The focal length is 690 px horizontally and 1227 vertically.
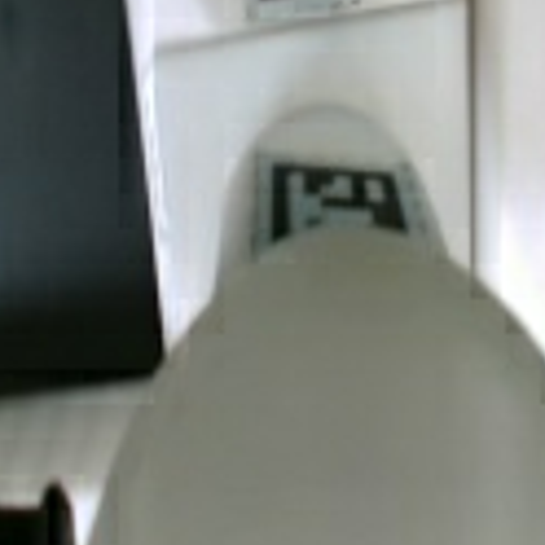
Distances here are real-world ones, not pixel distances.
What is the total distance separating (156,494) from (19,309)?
0.462 ft

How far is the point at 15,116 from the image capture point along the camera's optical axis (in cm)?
18.7

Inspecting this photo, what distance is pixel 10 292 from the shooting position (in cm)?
19.8

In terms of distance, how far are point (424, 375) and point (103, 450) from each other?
0.441ft

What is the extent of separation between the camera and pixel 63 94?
185 mm

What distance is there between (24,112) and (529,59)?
127 millimetres

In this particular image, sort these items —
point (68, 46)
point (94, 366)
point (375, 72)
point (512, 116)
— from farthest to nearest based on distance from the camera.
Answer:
point (94, 366) > point (68, 46) > point (512, 116) > point (375, 72)

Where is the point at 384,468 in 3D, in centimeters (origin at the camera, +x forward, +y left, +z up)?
(6.9, -1.1, -1.1)

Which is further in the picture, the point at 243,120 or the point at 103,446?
the point at 103,446

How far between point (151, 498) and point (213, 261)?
58 mm

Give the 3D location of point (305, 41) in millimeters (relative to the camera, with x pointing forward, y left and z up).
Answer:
(118, -6, 22)

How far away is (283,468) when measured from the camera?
0.230 ft

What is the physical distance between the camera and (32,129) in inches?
7.39

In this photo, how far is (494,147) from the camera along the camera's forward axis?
0.16 meters

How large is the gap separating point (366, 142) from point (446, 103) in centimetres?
1.6

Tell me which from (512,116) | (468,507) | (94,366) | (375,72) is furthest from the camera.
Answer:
(94,366)

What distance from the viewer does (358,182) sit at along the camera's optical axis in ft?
0.33

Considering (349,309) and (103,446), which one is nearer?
(349,309)

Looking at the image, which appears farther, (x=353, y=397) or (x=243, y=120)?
(x=243, y=120)

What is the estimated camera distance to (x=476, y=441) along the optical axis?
0.07 meters

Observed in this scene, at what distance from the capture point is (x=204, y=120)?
12.1cm

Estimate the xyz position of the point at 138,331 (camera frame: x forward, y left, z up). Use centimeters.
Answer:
(20.1, 3.7, -0.9)

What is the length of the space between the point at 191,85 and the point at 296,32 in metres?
0.02
